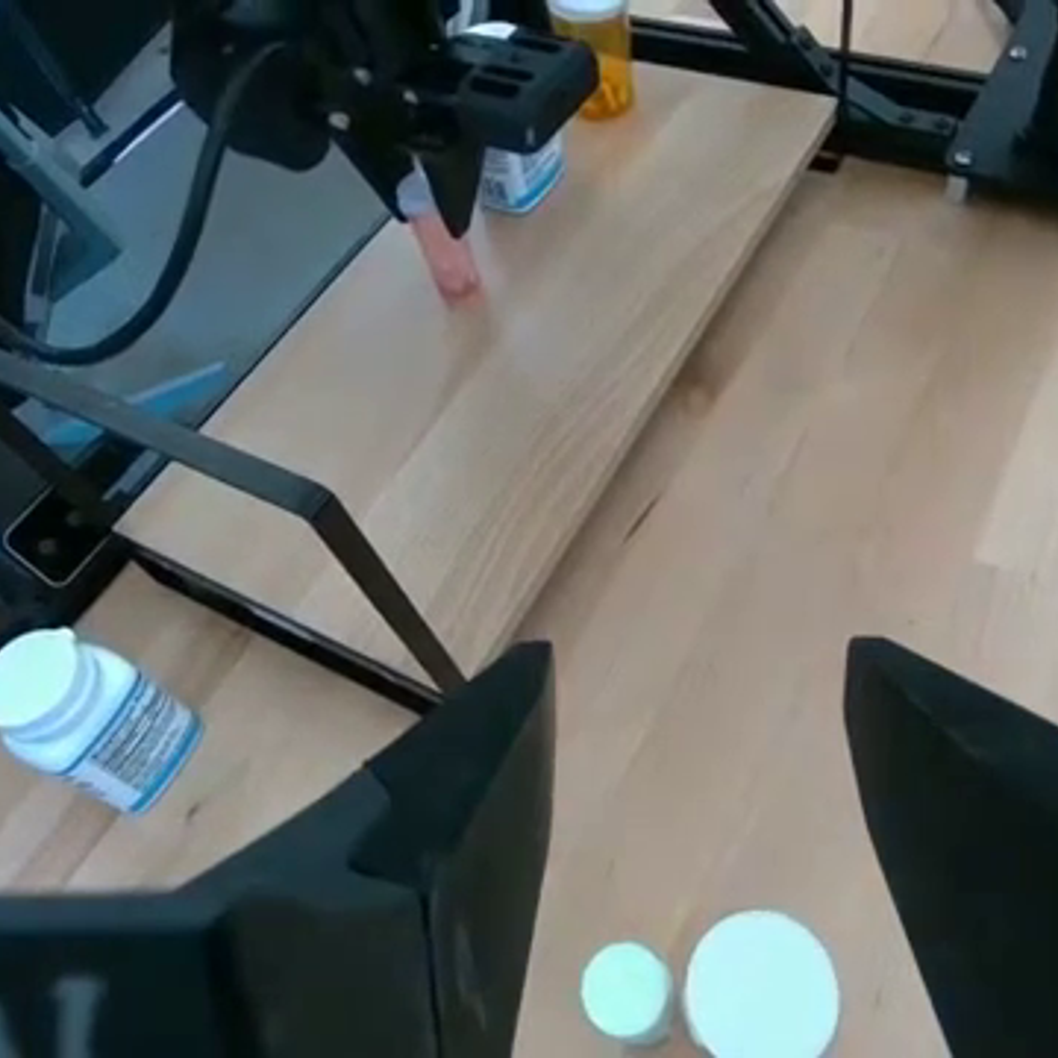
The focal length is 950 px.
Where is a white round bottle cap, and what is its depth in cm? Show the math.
Position in the image: (759, 974)
Endpoints: (686, 984), (836, 984)
Size in pixels = 836 - 686 = 150 px
Actual size ~ 4.4 cm
Depth = focal length * actual size / size in pixels = 950 * 4.4 / 150 = 27.9 cm
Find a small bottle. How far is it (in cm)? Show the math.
Position in the image: (92, 724)
Endpoints: (56, 775), (115, 656)
Size in pixels = sqrt((115 - 56)**2 + (775 - 656)**2) = 133 px
Actual size ~ 4.8 cm
Depth = focal length * actual size / size in pixels = 950 * 4.8 / 133 = 34.3 cm
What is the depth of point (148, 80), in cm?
248.4
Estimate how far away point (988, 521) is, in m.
0.432
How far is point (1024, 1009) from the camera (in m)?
0.071
